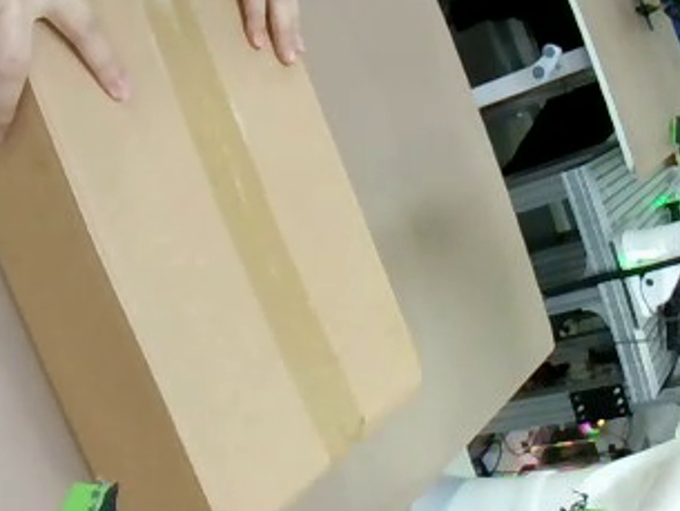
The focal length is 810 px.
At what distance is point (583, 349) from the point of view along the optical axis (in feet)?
7.761

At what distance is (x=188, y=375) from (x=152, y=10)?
23.6 cm

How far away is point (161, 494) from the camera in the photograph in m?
0.463

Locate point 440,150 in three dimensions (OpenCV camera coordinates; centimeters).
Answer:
(12.1, -12.7, 96.8)

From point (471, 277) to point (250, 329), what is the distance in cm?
49.6

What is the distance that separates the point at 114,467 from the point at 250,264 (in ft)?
0.512

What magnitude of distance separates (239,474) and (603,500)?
549mm

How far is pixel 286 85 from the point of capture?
58.9 cm

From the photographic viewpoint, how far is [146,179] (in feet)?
1.526

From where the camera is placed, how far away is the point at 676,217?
2255 mm

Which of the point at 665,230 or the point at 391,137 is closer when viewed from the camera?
the point at 391,137

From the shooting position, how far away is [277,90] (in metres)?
0.582

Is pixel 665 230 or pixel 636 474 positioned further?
pixel 665 230

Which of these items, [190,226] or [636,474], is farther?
[636,474]

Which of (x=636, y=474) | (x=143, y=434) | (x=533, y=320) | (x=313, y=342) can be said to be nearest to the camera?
(x=143, y=434)

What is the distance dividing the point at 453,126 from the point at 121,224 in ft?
2.110

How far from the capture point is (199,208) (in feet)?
1.619

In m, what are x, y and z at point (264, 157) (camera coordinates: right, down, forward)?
(-0.051, -0.068, 0.553)

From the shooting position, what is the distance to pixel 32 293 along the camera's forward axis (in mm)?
473

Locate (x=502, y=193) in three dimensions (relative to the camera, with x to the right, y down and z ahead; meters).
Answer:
(0.219, -0.085, 1.072)

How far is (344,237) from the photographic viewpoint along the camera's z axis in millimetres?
601

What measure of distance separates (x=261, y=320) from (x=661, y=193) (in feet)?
6.691

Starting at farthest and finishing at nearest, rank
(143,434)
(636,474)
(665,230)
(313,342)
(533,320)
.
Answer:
(665,230) > (533,320) > (636,474) > (313,342) > (143,434)
